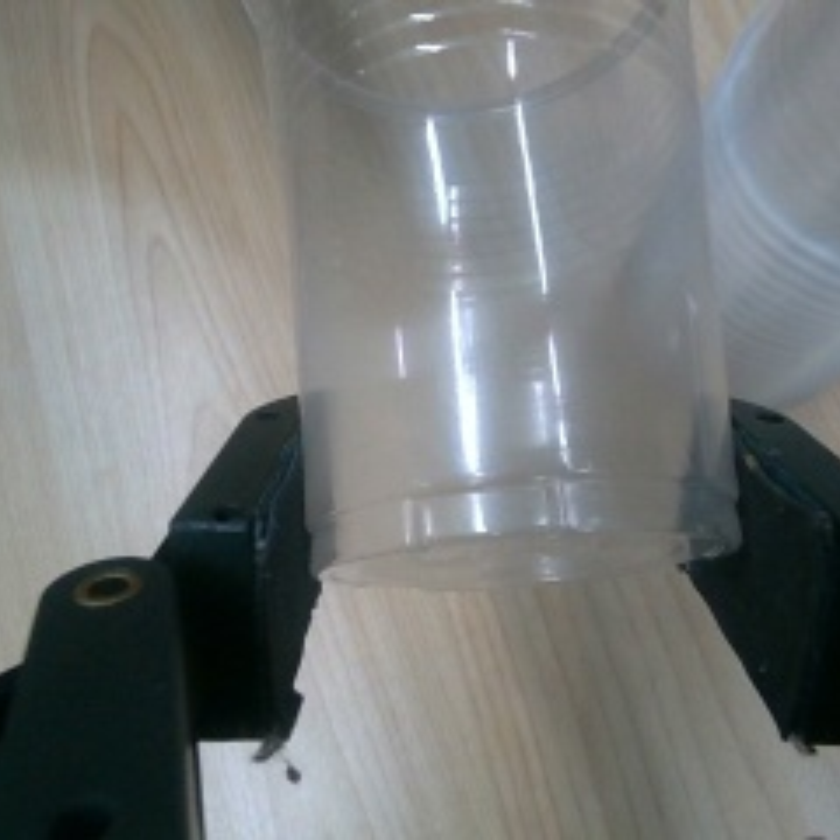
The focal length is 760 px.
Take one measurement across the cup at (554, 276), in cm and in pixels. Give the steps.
Physical span ~ 4.5 cm
Endpoints: (299, 301), (710, 262)
Apparent span = sqrt((710 - 299)**2 + (301 - 262)**2) = 413 px
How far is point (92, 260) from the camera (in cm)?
24.4
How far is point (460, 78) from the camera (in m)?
0.076
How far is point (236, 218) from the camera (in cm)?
24.6
